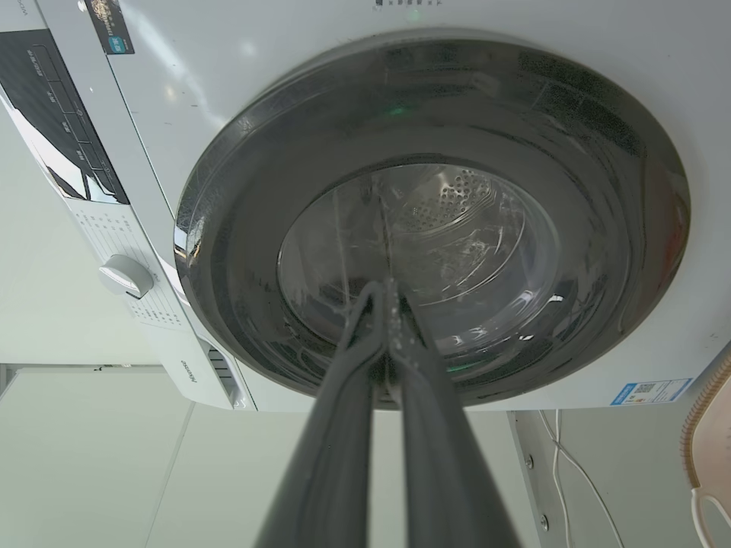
- In this picture, how far from the camera is the spot at pixel x=579, y=527?
- 103.6 cm
- Distance from the spot at pixel x=83, y=23 to the spot at pixel x=581, y=192?
- 41.0 cm
- Give the depth of the spot at pixel x=293, y=27 relative to the camera.
- 26.8 cm
- the camera and the spot at pixel x=374, y=129 less than 52 cm apart? True or false?
- true
- Distance from camera to the spot at pixel x=293, y=39: does it exceed 60 cm? True or false?
- false
- Which is further into the scene, the spot at pixel x=549, y=24 or the spot at pixel x=581, y=192?
- the spot at pixel x=581, y=192
- From where this photo was taken, how far away is the spot at pixel x=83, y=23?
- 27.6 cm
